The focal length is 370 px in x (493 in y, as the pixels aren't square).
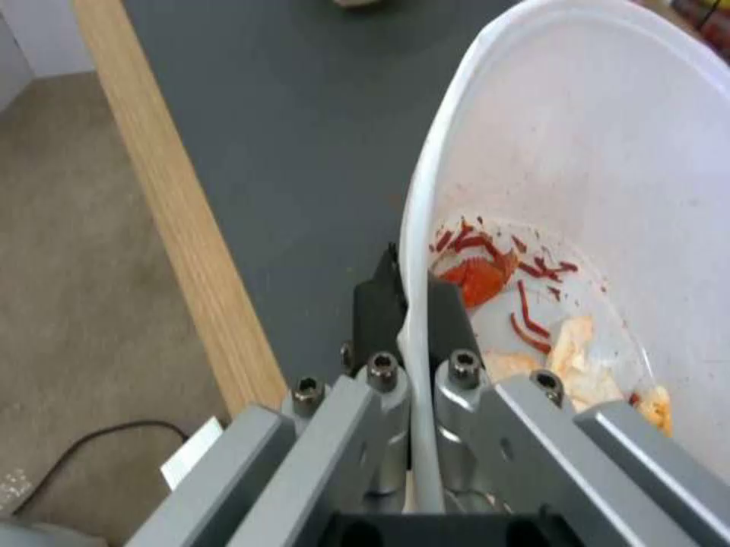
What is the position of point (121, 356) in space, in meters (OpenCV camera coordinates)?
(-0.655, 0.177, 0.991)

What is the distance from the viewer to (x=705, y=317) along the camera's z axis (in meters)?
0.21

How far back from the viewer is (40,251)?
1.04 m

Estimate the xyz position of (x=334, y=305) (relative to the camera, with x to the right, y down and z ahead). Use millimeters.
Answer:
(-23, 21, 285)

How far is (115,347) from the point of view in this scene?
1.00 meters

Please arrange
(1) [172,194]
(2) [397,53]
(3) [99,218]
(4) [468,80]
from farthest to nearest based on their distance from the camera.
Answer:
(3) [99,218] > (2) [397,53] > (1) [172,194] > (4) [468,80]

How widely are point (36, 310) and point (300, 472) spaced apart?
1272 mm

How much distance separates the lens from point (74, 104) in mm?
1225

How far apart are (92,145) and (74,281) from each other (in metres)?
0.37

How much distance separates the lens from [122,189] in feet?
3.79

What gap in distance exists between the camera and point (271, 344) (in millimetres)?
267

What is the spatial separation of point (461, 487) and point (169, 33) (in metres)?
0.40

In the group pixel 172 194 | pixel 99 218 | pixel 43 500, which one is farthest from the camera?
pixel 99 218

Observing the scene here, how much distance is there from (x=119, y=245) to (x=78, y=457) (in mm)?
449

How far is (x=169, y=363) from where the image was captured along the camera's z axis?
1.01 m

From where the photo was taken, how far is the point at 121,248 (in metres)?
1.09

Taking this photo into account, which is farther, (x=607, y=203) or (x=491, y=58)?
(x=607, y=203)

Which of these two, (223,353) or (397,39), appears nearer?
(223,353)

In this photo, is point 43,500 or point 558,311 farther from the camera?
point 43,500

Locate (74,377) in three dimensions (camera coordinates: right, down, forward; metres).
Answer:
(-0.752, 0.212, 0.951)

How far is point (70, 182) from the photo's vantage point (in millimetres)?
1132

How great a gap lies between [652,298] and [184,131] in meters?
0.36

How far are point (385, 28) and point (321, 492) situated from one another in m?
0.41
